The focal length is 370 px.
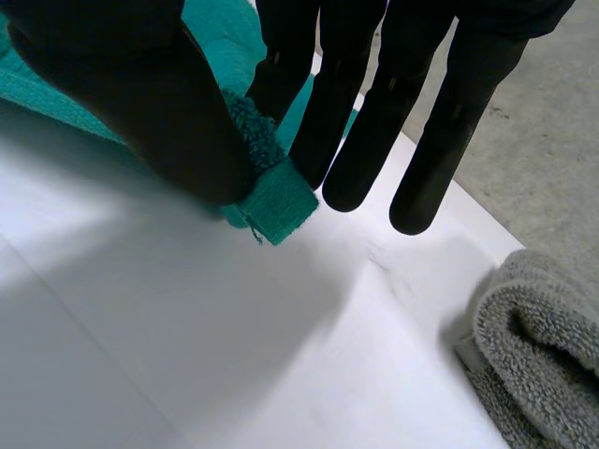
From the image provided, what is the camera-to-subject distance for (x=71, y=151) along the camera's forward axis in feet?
0.497

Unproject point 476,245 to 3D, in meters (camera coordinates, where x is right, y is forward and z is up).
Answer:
(0.185, 0.376, -0.025)

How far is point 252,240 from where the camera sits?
0.178 metres

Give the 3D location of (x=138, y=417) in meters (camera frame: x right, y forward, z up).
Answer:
(-0.044, 0.101, -0.054)

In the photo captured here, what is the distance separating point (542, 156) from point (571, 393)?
1.445 ft

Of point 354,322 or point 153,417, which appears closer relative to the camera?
point 153,417

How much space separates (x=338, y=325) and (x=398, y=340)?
1.57 inches

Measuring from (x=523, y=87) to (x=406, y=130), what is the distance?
0.162 m

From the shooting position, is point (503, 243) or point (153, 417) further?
point (503, 243)

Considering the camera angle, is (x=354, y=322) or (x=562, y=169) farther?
(x=562, y=169)

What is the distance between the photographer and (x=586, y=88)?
46.0 centimetres

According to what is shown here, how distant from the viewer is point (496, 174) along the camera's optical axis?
537mm

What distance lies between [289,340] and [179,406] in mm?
52

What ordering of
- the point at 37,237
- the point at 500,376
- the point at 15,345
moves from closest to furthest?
1. the point at 15,345
2. the point at 37,237
3. the point at 500,376

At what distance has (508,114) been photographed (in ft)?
1.661

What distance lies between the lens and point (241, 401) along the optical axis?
121 mm

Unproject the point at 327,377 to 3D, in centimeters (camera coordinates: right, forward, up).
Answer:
(1.2, 14.8, -6.3)

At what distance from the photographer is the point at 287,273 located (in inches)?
6.97

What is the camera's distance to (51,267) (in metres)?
0.115

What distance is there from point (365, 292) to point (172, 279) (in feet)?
0.356

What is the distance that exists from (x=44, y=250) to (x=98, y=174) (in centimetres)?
4.5

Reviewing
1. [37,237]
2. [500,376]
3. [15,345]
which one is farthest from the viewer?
[500,376]

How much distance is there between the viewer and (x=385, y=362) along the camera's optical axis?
17.3 cm
